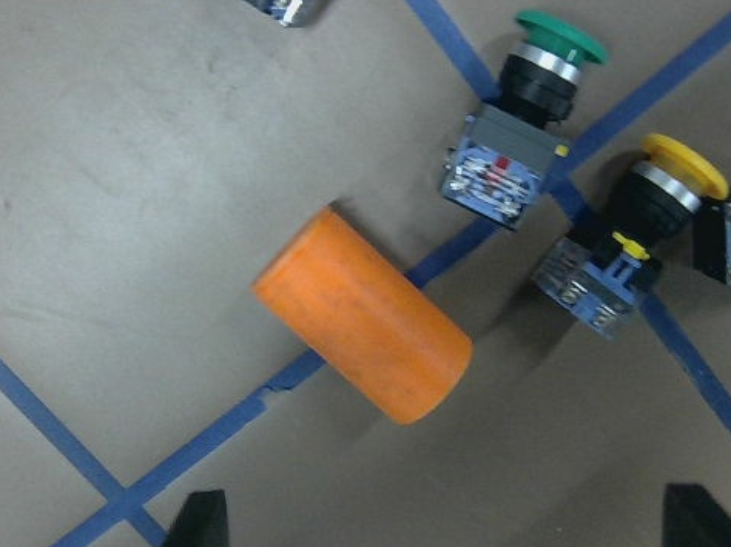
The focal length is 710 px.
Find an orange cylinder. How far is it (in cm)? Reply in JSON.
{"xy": [336, 291], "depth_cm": 26.1}
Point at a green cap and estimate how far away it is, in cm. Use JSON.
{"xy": [549, 33], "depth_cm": 26.0}
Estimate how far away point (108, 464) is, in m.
0.315
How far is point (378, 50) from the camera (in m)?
0.288
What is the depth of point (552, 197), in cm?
30.3
